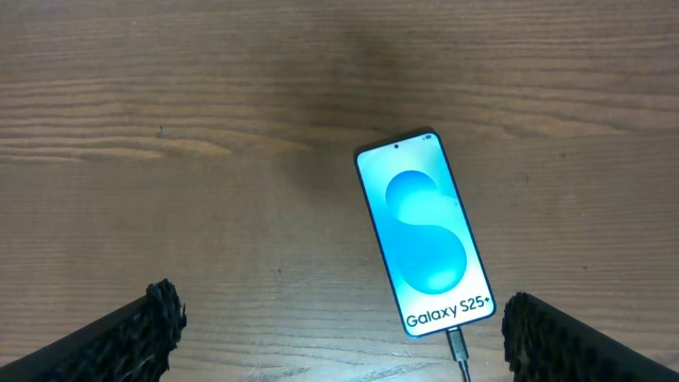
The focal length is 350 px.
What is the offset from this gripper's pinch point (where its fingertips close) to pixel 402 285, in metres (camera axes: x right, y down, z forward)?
(0.049, 0.042, 0.181)

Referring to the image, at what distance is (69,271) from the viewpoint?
0.299 m

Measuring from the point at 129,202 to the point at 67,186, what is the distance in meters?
0.063

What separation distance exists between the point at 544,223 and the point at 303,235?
203 mm

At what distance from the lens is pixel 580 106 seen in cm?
30.2

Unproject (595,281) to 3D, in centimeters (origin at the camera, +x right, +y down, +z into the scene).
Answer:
(20.7, 7.4, 27.9)

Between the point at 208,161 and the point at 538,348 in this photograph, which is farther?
the point at 208,161

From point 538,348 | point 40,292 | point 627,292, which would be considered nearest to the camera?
point 538,348

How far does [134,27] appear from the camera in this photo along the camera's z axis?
1.100ft

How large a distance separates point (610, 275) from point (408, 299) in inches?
6.60

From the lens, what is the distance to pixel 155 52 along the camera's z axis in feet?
1.081

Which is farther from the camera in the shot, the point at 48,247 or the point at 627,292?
the point at 48,247

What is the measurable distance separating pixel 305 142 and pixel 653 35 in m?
0.329

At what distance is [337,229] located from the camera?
11.60 inches

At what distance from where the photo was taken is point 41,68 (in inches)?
13.08

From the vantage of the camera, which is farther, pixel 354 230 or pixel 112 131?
pixel 112 131

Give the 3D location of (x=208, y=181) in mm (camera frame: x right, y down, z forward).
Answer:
(-119, -8, 306)

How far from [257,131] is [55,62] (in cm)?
21.6

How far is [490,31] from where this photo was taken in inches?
12.49

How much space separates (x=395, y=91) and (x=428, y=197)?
102mm

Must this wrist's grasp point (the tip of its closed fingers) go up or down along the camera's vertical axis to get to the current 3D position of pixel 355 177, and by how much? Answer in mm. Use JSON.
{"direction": "up", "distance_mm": 46}

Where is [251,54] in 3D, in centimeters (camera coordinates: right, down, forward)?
(-8.5, -12.9, 32.4)

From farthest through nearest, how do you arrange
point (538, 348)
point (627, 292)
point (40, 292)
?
point (40, 292)
point (627, 292)
point (538, 348)

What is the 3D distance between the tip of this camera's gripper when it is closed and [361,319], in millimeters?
201

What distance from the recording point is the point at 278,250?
0.965 feet

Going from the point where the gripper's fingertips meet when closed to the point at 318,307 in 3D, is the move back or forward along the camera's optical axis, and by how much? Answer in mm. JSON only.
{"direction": "forward", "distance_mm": 190}

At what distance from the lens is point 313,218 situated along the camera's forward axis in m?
0.297
